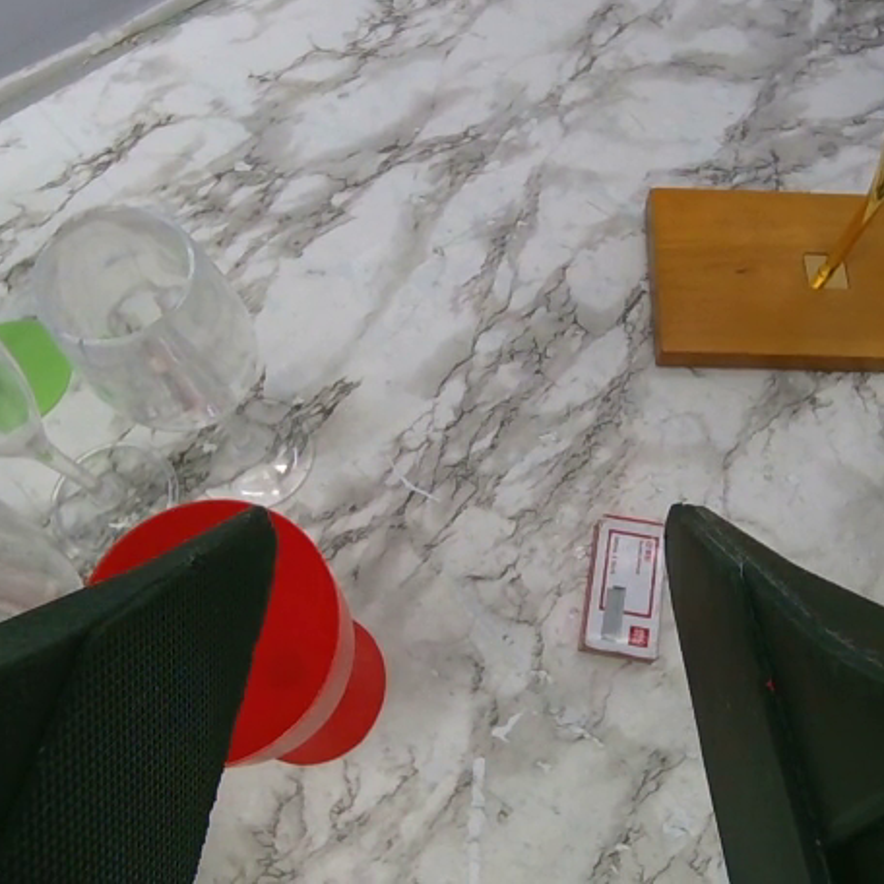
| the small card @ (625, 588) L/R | Right |
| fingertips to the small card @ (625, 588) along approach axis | 0.105 m |
